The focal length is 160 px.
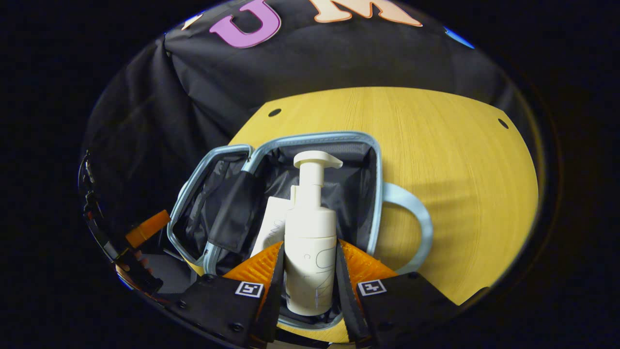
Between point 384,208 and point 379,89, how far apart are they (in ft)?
1.576

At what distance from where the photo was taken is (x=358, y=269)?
8.8cm

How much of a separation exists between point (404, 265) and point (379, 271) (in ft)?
0.431

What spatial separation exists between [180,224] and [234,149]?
10.35 inches

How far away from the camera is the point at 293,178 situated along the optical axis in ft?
0.975

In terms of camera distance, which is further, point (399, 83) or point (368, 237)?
point (399, 83)

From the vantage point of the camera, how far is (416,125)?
284mm

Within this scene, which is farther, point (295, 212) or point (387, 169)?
point (387, 169)

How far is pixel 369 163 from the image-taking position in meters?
0.222

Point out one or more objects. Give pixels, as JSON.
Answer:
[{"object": "bare wooden table", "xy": [450, 184]}]

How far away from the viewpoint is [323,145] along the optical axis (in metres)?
0.243

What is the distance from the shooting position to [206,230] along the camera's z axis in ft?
0.860

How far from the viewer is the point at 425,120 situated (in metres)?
0.282

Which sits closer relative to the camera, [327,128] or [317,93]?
[327,128]

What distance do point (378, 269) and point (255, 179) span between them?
24.9 centimetres

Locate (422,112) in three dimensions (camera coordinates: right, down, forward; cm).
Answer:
(30.5, -20.5, 30.2)

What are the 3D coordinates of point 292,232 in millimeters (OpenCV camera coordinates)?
(-14, 49, 119)

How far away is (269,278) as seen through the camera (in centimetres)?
7.8
